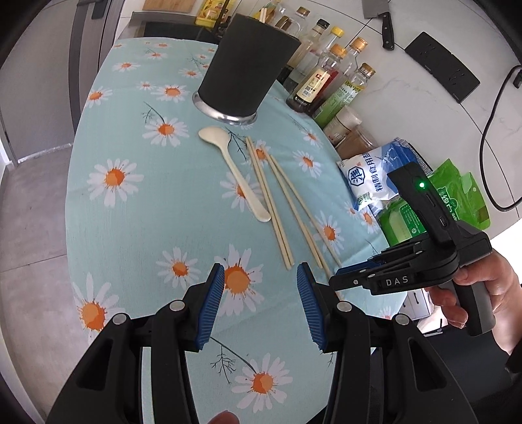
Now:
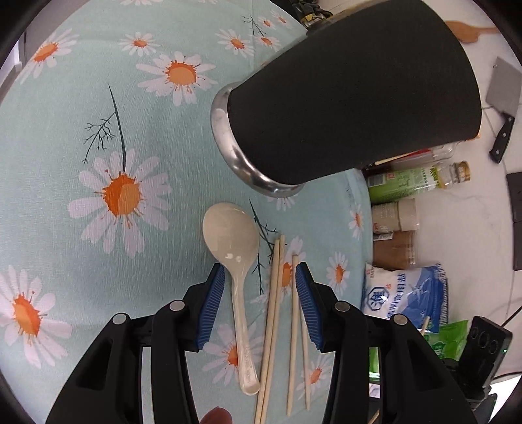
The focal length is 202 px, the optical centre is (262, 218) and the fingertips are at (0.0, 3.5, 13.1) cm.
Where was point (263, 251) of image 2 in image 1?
[239, 143]
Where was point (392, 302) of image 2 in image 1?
[371, 175]
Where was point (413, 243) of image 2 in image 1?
[361, 132]
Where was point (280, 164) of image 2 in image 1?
[235, 106]
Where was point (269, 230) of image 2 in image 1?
[240, 136]
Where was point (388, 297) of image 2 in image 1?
[364, 172]
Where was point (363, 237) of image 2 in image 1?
[324, 146]
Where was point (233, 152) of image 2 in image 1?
[210, 111]
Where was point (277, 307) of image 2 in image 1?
[261, 169]
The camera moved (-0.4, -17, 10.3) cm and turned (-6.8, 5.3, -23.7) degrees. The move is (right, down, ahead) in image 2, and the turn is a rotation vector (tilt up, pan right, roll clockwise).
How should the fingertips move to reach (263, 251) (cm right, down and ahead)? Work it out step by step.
Same point in image 1: (239, 143)
Lens distortion: small
Corrected for the turn = (239, 143) rotated by (6.8, -5.3, 23.7) degrees = (258, 107)
Disparity in y = 107 − 251 = -144 px
Pixels from centre = 107 − 218 = -111 px
Depth = (focal length × move down − pixels from centre × move ahead) / disparity = (202 × (-17) − (-111) × 10.3) / (-144) = (-3434 − (-1143.3)) / (-144) = -2290.7 / (-144) = 15.9 cm
Right of the camera = (x − centre x) × depth / focal length = (263 − 262) × 15.9 / 202 = 0.1 cm
Down from the camera = (y − centre y) × depth / focal length = (251 − 218) × 15.9 / 202 = 2.6 cm
From the fingertips = (right, down, depth) − fingertips = (0.1, 2.6, 15.9) − (0.0, 3.5, 13.1) = (0.1, -0.9, 2.8) cm
Is that point where the fingertips would close? no
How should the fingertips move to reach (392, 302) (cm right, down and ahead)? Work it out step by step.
Same point in image 1: (371, 175)
Lens distortion: too large to triangulate
Depth by eye ≈ 25.0 cm
Right of the camera ≈ 20.5 cm
Down from the camera ≈ 13.4 cm
From the fingertips = (right, down, depth) − fingertips = (20.5, 13.4, 25.0) − (0.0, 3.5, 13.1) = (20.5, 9.9, 11.9) cm
Is that point where the fingertips would close? no
